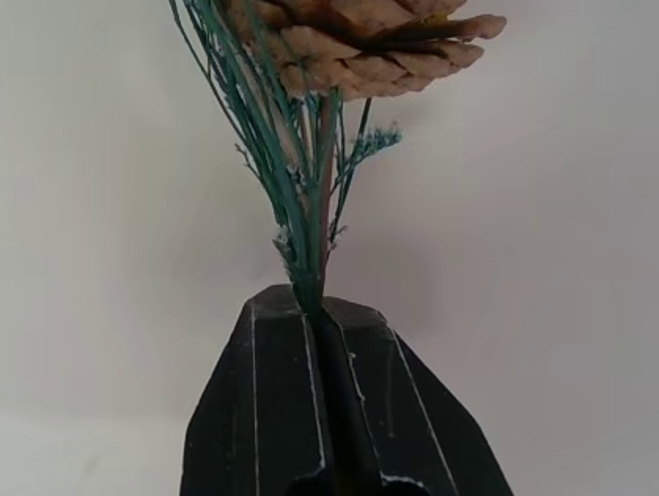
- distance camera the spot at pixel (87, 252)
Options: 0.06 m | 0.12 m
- 0.12 m
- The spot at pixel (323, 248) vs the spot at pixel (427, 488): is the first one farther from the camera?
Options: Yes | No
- Yes
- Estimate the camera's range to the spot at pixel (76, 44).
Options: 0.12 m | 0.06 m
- 0.12 m
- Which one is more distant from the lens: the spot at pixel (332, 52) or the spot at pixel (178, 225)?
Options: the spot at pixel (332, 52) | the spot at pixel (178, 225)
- the spot at pixel (178, 225)
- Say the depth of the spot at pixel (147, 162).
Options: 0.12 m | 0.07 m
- 0.12 m
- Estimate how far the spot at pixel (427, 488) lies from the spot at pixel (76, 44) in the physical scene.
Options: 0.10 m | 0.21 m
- 0.10 m
